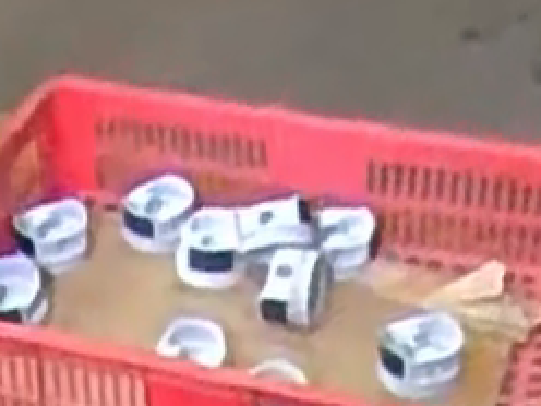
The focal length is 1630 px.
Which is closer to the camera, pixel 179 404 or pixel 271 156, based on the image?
pixel 179 404

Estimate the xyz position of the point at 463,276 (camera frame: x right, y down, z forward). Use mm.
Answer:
(194, 74, 1679)

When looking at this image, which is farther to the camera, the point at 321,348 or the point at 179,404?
the point at 321,348

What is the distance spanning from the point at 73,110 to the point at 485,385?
1.664 feet

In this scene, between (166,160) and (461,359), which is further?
(166,160)

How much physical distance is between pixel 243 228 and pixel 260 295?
0.07 m

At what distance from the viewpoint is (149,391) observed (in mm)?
1392

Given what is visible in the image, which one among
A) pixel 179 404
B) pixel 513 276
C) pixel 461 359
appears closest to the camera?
pixel 179 404

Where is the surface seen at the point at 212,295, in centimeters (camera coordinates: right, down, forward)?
(-5.8, 9.3, 164.2)

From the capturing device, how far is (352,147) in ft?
5.51

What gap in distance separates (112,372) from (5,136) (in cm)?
44.8

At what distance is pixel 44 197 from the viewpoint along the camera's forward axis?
165.7 cm

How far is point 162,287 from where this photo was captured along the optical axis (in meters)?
1.67

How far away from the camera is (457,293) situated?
5.347 feet

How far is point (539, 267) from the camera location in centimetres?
171.7

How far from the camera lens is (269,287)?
1601mm

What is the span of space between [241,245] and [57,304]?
208 millimetres

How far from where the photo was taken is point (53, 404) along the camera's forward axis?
143.3 cm

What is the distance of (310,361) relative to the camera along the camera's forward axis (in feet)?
5.11

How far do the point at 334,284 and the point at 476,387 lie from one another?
0.561 ft

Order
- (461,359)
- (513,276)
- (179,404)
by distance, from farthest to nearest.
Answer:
(513,276)
(461,359)
(179,404)

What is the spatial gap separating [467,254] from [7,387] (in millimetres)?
547

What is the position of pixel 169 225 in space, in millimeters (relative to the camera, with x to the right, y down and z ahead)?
(-102, 23, 1645)
